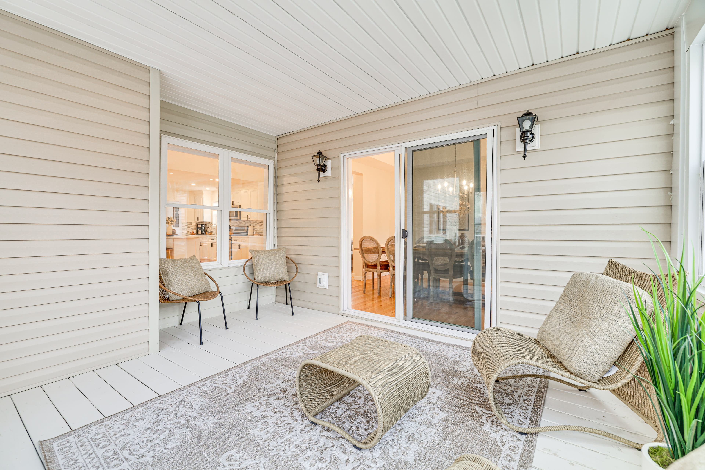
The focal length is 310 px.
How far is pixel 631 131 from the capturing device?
245 cm

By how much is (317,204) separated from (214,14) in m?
2.53

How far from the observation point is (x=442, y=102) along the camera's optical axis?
3.35 meters

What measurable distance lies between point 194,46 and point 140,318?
2388 millimetres

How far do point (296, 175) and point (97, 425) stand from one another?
3.50m

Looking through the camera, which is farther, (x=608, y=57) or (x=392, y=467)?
(x=608, y=57)

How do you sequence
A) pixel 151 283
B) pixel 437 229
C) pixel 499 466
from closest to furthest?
pixel 499 466 < pixel 151 283 < pixel 437 229

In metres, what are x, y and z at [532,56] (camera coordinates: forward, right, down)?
(2.66, 1.53, -1.52)

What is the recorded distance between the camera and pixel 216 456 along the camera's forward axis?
1568 millimetres

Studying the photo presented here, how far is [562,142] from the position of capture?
8.87 ft

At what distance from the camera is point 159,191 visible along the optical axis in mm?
3557

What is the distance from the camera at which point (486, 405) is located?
6.51 feet

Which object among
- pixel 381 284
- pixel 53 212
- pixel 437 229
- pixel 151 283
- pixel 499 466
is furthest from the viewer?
pixel 381 284

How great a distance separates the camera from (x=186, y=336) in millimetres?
3334

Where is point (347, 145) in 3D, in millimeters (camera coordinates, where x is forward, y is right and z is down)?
(4113, -69, -1177)

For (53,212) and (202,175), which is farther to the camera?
(202,175)

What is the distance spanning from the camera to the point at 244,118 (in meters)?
4.14

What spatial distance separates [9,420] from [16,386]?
466 mm

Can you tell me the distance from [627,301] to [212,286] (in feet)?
13.4

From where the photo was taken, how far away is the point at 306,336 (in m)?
3.31

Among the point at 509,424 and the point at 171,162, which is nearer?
the point at 509,424

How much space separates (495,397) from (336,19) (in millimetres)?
2813

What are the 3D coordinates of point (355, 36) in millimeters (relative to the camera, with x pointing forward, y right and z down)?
(2424, 21, -1539)
